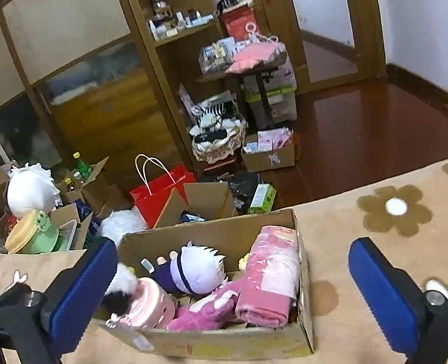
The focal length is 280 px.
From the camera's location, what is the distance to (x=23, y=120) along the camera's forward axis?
4.461ft

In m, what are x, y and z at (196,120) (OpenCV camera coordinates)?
(-0.142, -0.305, 1.371)

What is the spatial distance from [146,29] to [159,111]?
43.6 centimetres

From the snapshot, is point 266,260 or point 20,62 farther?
point 20,62

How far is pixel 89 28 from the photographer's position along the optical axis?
1005mm

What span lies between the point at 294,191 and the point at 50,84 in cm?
137.2

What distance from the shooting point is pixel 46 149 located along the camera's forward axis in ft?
4.900

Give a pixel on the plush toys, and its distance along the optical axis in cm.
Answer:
(196, 269), 34.0 cm

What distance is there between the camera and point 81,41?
1.036 meters

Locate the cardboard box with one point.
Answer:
[235, 345]

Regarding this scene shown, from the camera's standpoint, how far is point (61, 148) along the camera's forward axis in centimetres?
137.4

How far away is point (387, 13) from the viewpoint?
57.69 inches

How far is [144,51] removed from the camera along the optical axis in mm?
1096

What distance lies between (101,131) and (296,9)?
1.455 meters

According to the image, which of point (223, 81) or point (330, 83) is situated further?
point (330, 83)

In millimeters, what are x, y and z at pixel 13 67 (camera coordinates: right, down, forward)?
(-1132, -574, 1062)

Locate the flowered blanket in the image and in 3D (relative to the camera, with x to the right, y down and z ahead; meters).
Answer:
(437,221), at (0.310, 0.066, 0.315)

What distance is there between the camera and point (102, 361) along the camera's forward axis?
1.065ft

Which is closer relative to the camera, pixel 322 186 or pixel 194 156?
pixel 322 186

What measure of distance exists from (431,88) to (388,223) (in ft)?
5.187
